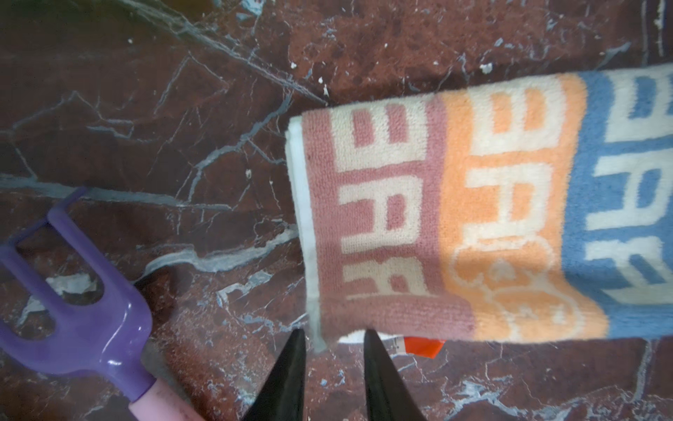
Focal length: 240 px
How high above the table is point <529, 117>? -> 2.5 cm.
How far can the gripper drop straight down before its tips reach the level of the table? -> 5.0 cm.
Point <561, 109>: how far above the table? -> 2.5 cm.
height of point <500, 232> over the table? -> 1.6 cm.
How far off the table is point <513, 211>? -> 1.8 cm.
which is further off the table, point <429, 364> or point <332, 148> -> Point <332, 148>.
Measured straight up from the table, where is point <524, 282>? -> 2.0 cm.
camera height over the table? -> 13.4 cm.
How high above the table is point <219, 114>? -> 0.0 cm.
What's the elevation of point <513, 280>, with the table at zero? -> 1.9 cm.
